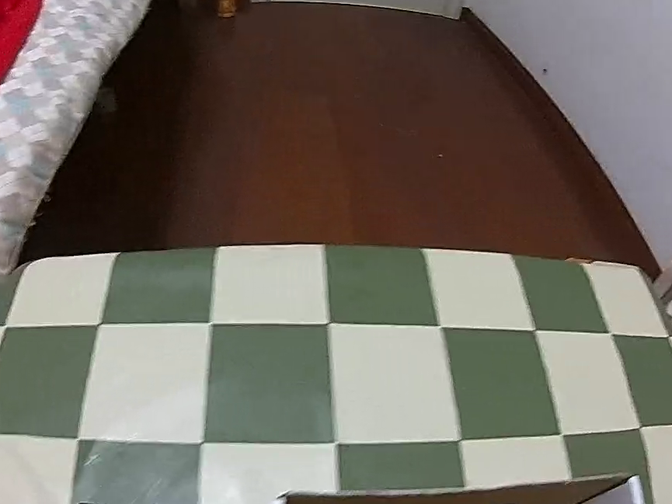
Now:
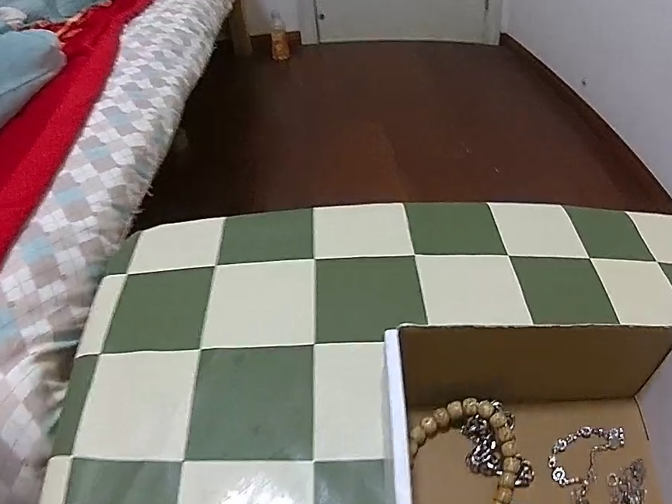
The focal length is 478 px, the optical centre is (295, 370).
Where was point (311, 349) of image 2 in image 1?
[199, 450]
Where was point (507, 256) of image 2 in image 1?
[439, 328]
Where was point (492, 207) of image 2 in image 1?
[428, 256]
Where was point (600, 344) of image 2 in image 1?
[527, 493]
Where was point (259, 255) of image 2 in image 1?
[148, 314]
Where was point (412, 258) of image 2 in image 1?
[326, 328]
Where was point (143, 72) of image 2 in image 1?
[59, 44]
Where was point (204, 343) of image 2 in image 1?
[82, 432]
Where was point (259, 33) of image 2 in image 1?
out of view
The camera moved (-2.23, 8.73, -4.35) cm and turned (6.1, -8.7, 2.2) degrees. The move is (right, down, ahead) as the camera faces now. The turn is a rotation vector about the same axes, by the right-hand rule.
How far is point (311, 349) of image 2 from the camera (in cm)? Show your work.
Same point in image 1: (199, 450)
Lens distortion: small
Without the rotation = (199, 450) rotated by (-6.1, 8.7, -2.2) degrees = (276, 504)
Parallax in y = 504 - 349 = 155 px
Pixels from centre = 504 - 370 = 134 px
Depth = (focal length * move down - pixels from centre * move ahead) / parallax = (478 * 8.73 - 134 * (-4.35)) / 155 = (4172.94 - (-582.9)) / 155 = 4755.84 / 155 = 30.7 cm
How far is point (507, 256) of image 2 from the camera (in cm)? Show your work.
Same point in image 1: (439, 328)
Lens distortion: too large to triangulate
Depth: about 33.7 cm
